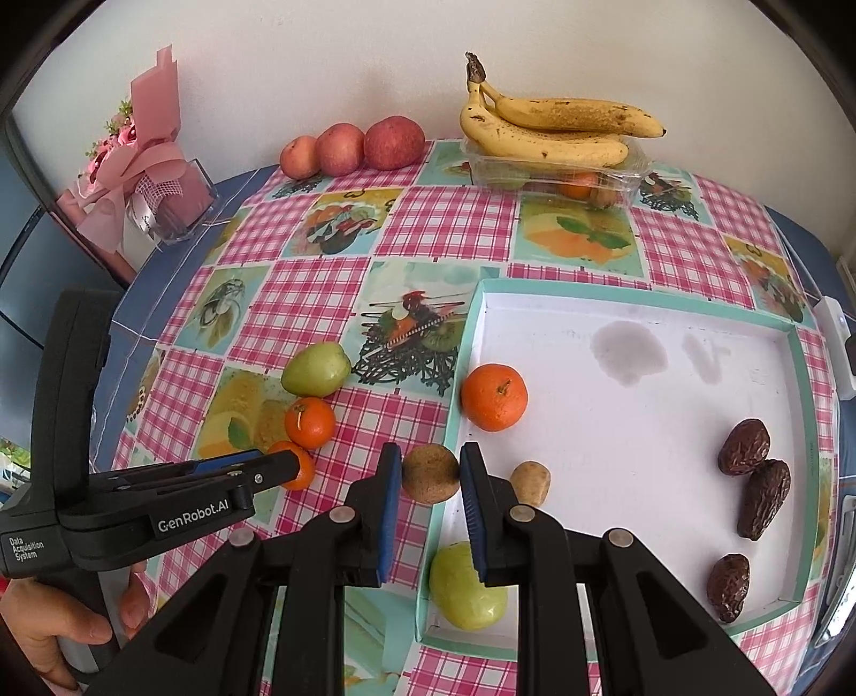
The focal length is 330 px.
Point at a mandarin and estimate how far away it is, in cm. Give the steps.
Position in the image: (495, 397)
Edges: (460, 397), (528, 397)
Span in the image = 528 − 460 = 68 px
True span ≈ 3.9 cm
Depth = focal length × true span / span in the image = 330 × 3.9 / 68 = 18.9 cm
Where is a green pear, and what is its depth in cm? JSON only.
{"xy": [466, 587], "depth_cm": 13.4}
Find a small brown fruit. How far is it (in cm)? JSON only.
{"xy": [530, 482], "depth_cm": 16.1}
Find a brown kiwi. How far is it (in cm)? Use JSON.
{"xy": [430, 474], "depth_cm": 11.8}
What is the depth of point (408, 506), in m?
0.19
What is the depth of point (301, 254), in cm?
31.9
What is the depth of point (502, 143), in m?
0.24
